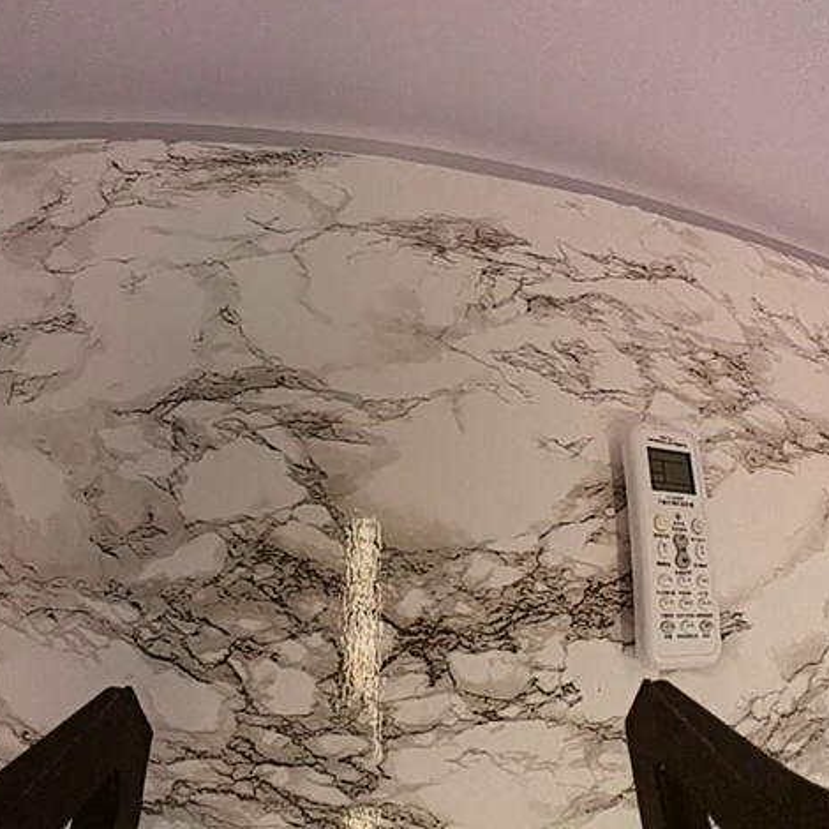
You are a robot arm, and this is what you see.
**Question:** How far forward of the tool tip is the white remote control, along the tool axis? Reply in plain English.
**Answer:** Something like 14.4 cm.

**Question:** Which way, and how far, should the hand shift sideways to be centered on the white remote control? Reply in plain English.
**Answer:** My estimate is 14.4 cm to the right.

